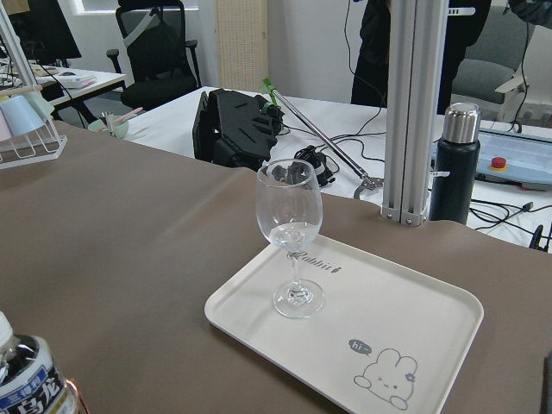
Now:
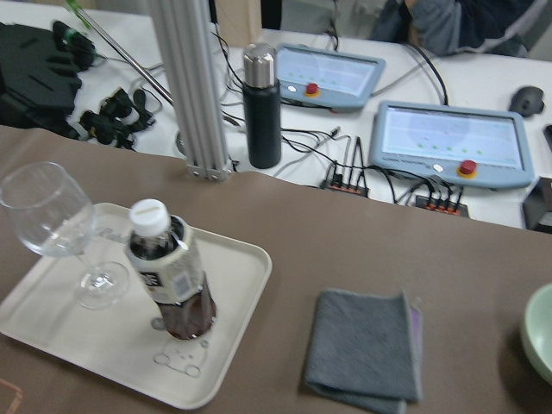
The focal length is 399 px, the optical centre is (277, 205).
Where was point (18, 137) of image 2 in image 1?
[225, 174]
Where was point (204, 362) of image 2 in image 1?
[412, 396]
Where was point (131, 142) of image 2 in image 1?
hidden
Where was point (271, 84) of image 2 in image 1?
[471, 141]
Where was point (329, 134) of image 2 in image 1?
[521, 208]
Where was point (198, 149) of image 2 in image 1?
[399, 191]
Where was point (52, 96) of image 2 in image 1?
[254, 146]
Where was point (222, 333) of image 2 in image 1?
[431, 371]
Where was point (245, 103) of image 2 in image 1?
[438, 159]
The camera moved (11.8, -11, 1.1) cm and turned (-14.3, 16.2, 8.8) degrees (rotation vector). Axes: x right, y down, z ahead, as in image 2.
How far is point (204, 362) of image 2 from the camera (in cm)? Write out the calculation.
Same point in image 1: (412, 396)
Lens distortion: small
With the camera's turn undone = (412, 396) rotated by (14.3, -16.2, -8.8) degrees = (306, 266)
Disparity in x = 306 - 204 = 102 px
Pixels from centre = 306 - 277 = 29 px
Depth = (focal length * move right - pixels from centre * move ahead) / disparity = (399 * 11.8 - 29 * 1.1) / 102 = (4708.2 - 31.9) / 102 = 4676.3 / 102 = 45.8 cm
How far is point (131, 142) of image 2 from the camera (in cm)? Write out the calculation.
Same point in image 1: hidden, so can't triangulate
Depth by eye ≈ 86.2 cm
